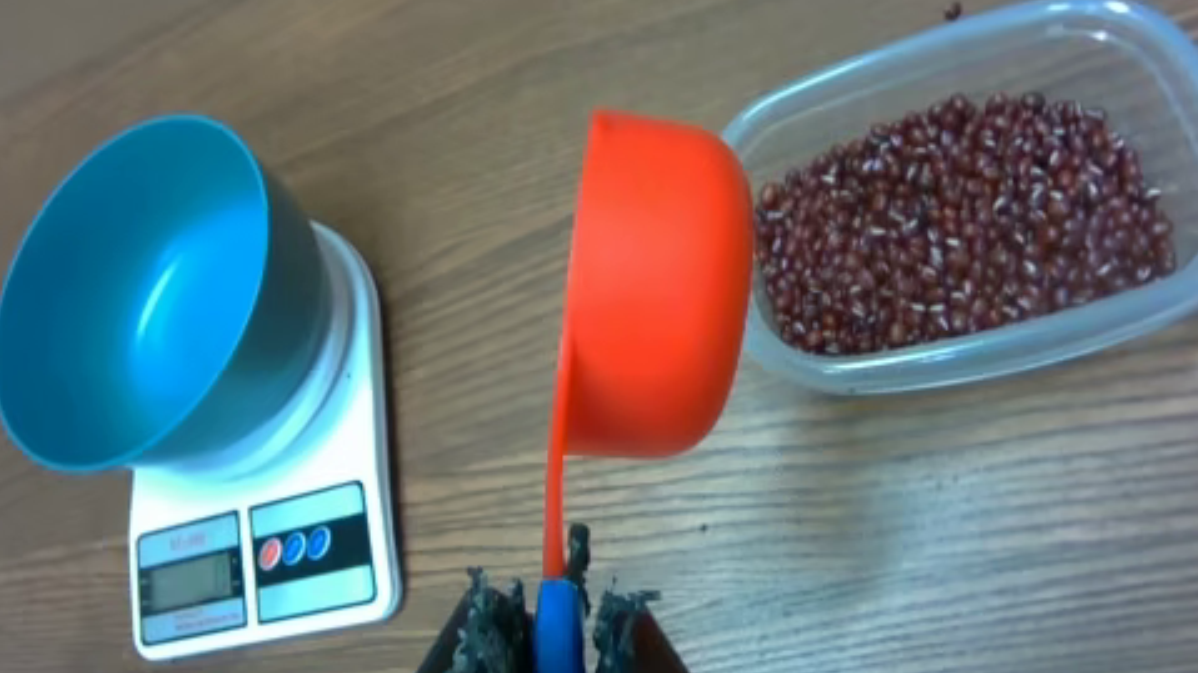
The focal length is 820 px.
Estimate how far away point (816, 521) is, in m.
0.318
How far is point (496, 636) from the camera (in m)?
0.077
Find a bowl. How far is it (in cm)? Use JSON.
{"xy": [163, 316], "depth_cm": 43.3}
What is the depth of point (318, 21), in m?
0.529
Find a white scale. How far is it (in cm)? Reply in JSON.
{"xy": [263, 551], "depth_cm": 38.9}
